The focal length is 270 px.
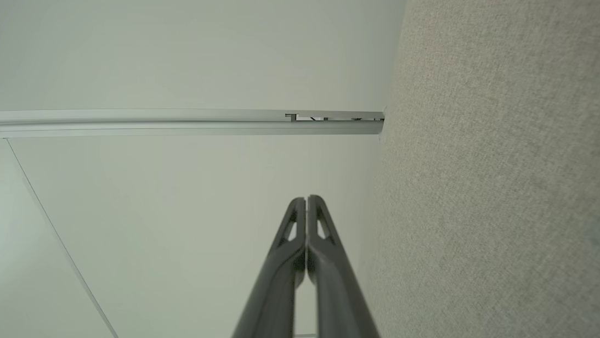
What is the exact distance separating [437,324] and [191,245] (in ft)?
2.259

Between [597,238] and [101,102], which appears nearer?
[597,238]

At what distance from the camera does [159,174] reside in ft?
2.178

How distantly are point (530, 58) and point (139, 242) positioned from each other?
895 millimetres

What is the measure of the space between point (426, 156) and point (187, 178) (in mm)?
568

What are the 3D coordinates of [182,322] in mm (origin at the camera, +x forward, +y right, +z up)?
(898, -402, -527)

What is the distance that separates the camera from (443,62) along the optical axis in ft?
0.812

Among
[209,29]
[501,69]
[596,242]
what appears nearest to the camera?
[596,242]

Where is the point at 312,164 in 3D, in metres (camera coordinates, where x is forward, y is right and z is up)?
(0.669, 0.031, 0.009)

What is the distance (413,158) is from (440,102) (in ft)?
0.219

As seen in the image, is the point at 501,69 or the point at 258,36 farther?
the point at 258,36

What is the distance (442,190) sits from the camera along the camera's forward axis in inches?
9.23

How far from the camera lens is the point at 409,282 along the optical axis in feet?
0.947

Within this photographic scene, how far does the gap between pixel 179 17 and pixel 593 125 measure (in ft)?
1.967

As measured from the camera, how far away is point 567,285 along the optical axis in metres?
0.121

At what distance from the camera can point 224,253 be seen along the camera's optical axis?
76.8 centimetres

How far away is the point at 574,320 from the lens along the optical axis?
0.380ft

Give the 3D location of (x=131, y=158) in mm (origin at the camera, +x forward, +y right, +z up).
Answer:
(644, -400, 25)

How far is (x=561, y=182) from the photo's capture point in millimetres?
130

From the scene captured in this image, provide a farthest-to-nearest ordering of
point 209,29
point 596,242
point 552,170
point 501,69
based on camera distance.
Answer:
point 209,29
point 501,69
point 552,170
point 596,242

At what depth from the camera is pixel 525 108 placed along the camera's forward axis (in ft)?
0.505

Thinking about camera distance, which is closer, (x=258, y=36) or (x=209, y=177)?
(x=258, y=36)

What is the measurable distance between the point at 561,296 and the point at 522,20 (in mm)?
157
